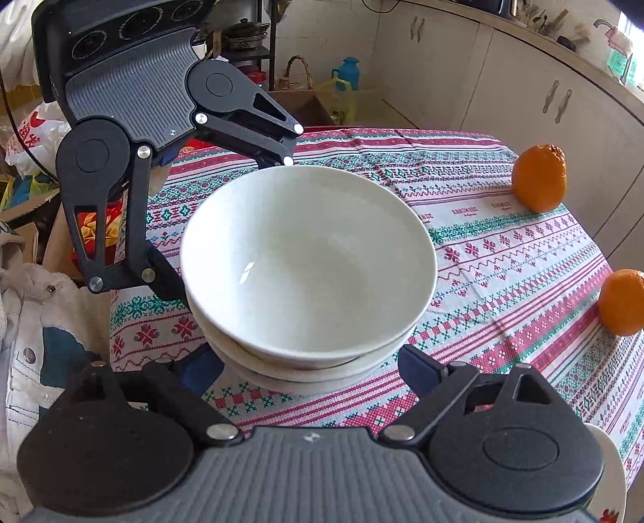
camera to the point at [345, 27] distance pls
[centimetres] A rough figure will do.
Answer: ~128 cm.
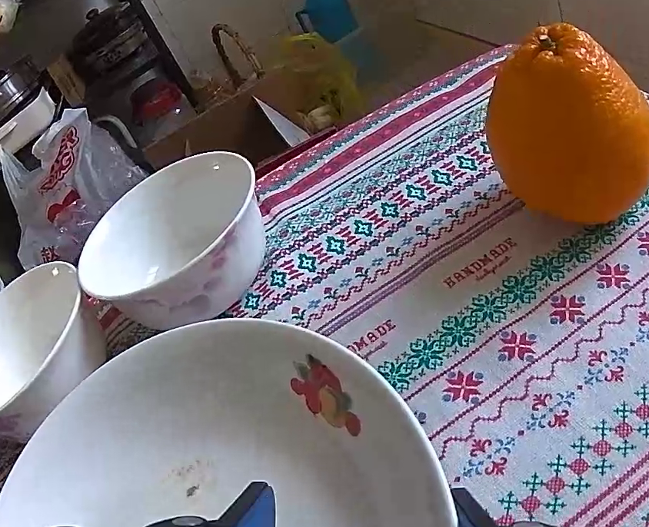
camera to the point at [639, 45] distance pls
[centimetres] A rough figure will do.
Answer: ~93 cm.
